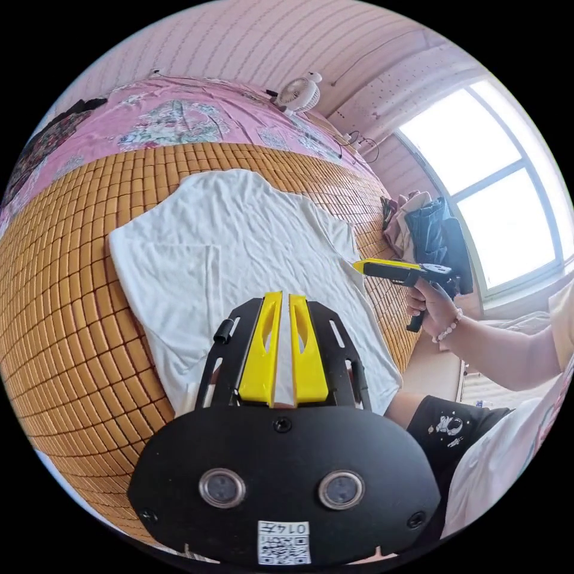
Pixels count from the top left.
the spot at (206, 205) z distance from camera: 26 centimeters
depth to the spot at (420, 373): 126 centimeters
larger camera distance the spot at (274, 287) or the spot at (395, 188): the spot at (395, 188)
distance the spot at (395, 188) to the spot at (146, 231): 196 centimeters
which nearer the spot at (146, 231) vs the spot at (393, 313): the spot at (146, 231)
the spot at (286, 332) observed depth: 29 centimeters
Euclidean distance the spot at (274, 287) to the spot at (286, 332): 8 centimeters
